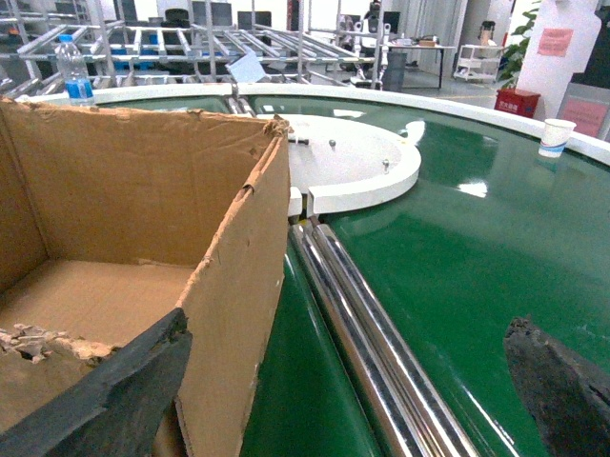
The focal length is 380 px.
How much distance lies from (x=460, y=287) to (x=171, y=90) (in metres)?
1.298

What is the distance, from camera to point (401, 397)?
0.342m

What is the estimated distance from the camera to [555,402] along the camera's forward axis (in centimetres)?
8.0

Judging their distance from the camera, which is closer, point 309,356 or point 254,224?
point 254,224

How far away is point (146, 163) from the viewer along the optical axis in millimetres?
414

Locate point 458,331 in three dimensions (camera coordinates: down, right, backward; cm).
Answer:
(10.8, 16.6, -42.7)

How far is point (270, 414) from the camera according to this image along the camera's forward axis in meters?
0.331

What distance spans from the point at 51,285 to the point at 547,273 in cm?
65.0

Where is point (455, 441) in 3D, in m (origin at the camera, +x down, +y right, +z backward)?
(0.167, 0.117, -0.307)

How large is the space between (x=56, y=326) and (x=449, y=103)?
1.390 metres

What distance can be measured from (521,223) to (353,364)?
46.7 cm

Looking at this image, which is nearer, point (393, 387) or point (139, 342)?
point (139, 342)

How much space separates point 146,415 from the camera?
7.8 cm

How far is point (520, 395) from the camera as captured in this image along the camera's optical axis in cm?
9.2

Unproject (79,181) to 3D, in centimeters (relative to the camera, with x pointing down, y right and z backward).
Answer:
(-6.3, -26.3, -43.1)

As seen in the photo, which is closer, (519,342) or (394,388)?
(519,342)

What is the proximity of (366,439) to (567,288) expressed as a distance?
377 millimetres

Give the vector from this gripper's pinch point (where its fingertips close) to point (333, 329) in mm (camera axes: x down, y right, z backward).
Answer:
(82, 15, -324)

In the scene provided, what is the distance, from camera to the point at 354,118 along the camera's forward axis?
1277 millimetres

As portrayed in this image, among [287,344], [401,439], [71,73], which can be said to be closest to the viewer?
[401,439]

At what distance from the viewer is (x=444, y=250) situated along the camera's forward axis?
57.7 centimetres

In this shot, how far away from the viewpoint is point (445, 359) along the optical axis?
0.389 m

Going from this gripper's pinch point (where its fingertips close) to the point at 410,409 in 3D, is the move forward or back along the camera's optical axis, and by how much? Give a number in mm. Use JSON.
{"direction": "forward", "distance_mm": 230}

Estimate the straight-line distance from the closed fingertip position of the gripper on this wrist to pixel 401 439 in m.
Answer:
0.260

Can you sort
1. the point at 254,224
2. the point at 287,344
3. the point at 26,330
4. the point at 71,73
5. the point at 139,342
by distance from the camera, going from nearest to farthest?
the point at 139,342 < the point at 26,330 < the point at 254,224 < the point at 287,344 < the point at 71,73

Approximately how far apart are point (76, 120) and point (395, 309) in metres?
0.407

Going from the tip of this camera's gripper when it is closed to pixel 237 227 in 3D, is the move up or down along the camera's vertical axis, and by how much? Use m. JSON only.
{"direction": "up", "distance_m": 0.028}
